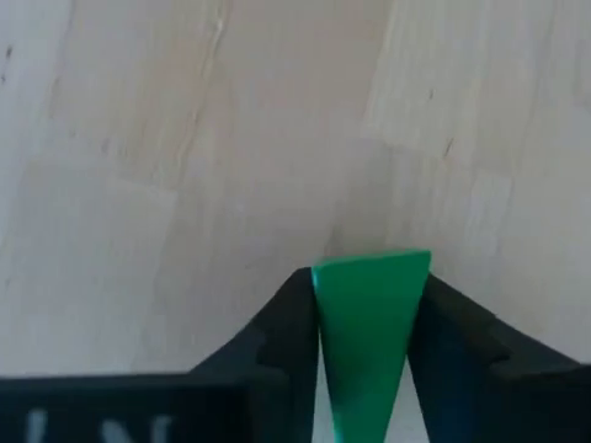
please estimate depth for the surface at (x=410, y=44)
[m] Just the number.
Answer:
0.113
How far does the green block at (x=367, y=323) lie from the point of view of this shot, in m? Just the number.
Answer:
0.085
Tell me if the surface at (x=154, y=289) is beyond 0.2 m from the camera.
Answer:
no
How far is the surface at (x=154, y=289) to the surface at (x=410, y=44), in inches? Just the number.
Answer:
4.0
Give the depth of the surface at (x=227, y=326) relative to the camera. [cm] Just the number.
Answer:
11.5
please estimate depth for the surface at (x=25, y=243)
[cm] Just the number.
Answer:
12.1
